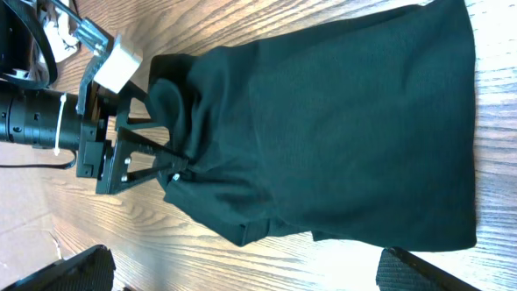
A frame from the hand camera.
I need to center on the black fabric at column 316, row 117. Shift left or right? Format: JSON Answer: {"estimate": "right"}
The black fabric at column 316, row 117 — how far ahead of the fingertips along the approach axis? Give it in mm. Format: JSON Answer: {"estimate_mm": 149}
